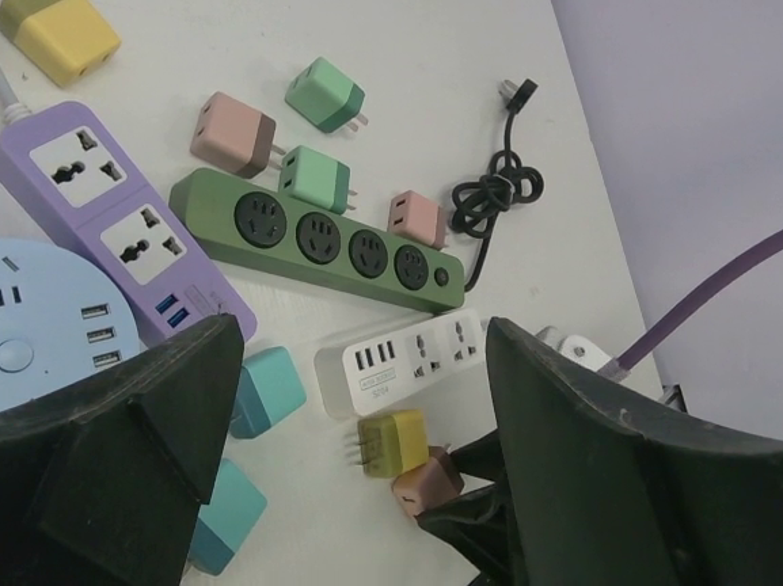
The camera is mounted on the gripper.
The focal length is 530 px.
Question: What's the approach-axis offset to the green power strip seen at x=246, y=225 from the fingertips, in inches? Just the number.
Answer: 5.5

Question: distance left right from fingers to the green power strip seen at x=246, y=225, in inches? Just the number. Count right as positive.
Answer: -3.1

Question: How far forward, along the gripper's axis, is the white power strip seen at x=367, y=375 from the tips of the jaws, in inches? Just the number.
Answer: 3.5

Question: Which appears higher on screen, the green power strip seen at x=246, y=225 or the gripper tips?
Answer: the green power strip seen at x=246, y=225

